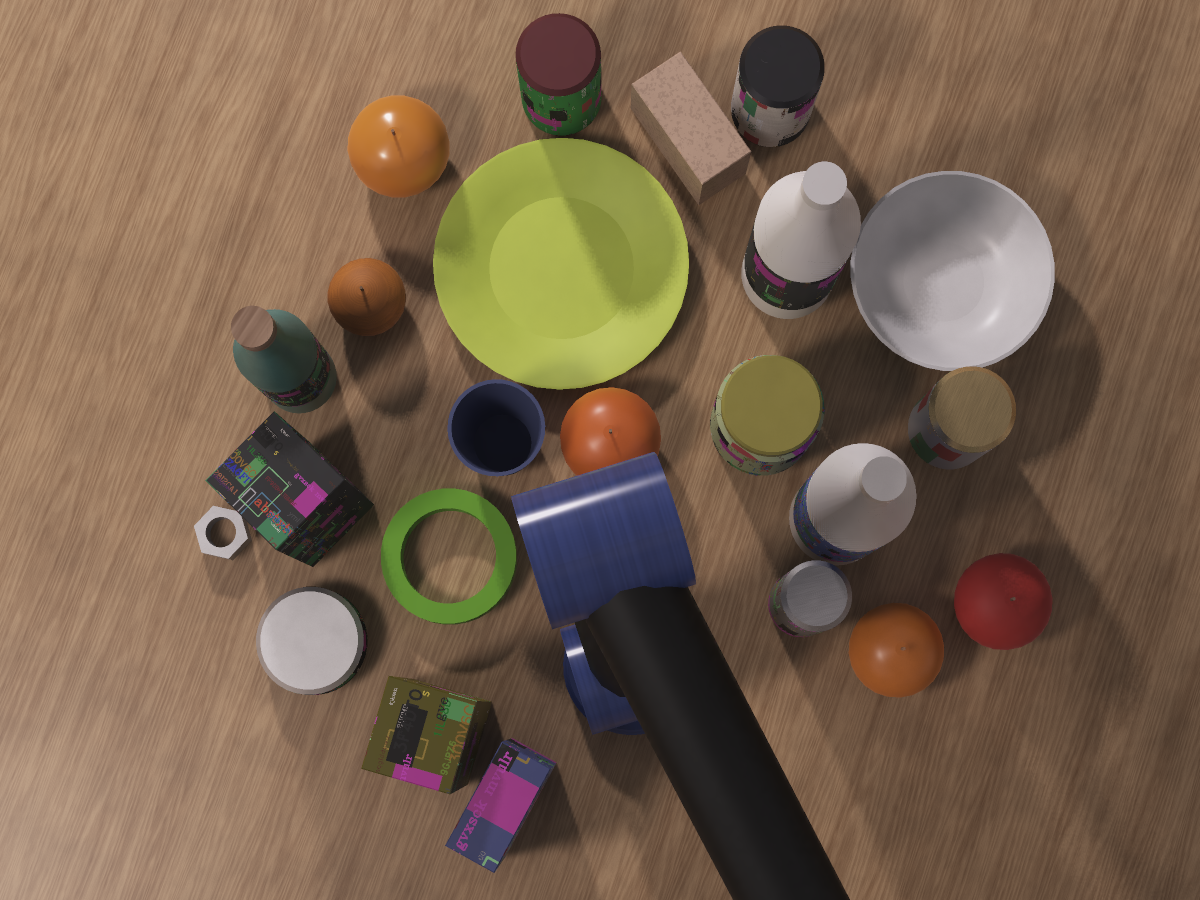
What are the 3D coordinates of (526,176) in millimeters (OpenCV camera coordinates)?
(-60, -224, 1725)

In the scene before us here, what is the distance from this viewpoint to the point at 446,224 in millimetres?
1710

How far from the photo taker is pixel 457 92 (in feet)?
5.73

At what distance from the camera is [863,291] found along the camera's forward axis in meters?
1.70

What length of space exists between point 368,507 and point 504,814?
302mm

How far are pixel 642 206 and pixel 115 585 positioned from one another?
1.722 ft

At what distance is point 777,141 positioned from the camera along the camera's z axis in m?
1.72

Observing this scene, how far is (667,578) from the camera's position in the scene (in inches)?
48.11

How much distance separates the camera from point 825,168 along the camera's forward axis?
1430mm

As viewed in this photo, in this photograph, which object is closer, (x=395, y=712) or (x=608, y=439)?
(x=395, y=712)

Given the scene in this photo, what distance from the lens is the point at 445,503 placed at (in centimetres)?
168.2

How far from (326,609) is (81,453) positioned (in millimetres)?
245

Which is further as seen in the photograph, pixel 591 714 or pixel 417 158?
pixel 417 158

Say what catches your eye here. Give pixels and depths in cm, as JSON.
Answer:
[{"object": "bottle", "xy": [852, 504], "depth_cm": 147.0}, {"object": "can", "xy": [776, 85], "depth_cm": 162.1}]

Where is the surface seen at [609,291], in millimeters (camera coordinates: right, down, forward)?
(8, -129, 1722)

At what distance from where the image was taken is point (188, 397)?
1.72 meters

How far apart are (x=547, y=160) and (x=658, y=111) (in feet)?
0.35

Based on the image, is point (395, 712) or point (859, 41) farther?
point (859, 41)
